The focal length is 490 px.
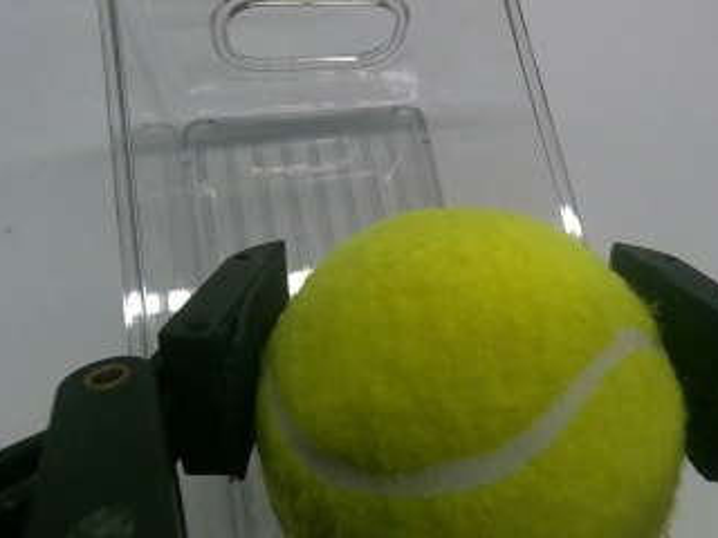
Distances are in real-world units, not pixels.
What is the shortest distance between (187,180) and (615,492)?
0.553 ft

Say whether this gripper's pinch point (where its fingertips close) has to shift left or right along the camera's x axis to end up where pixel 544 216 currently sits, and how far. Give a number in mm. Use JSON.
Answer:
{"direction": "right", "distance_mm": 58}

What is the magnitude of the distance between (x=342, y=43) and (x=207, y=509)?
18.2 centimetres

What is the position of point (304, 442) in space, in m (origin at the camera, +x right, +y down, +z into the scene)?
(-0.008, 0.024, 0.069)

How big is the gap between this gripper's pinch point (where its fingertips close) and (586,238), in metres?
0.12

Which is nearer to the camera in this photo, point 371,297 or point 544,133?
point 371,297

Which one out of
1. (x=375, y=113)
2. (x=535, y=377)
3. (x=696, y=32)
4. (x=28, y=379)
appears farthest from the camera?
(x=696, y=32)

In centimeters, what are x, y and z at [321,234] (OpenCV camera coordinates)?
(-1.3, -1.3, 18.4)

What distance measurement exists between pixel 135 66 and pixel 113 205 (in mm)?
55

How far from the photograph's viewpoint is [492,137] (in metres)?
0.20

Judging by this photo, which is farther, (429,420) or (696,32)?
(696,32)

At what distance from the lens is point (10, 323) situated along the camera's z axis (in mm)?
168

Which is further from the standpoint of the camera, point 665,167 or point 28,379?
point 665,167

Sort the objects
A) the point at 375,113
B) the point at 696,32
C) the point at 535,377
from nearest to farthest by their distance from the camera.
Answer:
the point at 535,377 < the point at 375,113 < the point at 696,32

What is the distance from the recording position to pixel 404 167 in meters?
0.19

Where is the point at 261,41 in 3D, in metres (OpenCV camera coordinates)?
(-0.038, -0.091, 0.197)

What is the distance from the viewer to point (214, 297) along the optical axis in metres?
0.08

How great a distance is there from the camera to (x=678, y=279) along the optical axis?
85 millimetres

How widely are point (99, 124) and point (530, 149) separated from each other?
0.17m

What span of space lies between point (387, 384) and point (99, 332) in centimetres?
14.1

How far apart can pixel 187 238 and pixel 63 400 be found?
0.381ft

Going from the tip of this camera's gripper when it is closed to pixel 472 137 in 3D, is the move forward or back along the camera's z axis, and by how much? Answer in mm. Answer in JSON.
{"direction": "forward", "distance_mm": 90}

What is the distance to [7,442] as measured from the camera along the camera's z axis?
0.529ft

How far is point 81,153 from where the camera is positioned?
0.18 metres

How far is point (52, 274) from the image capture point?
0.568ft

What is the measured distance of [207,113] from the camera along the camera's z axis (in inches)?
7.45

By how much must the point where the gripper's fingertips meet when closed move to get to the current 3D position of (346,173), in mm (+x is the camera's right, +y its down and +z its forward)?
(-23, -39, 80)
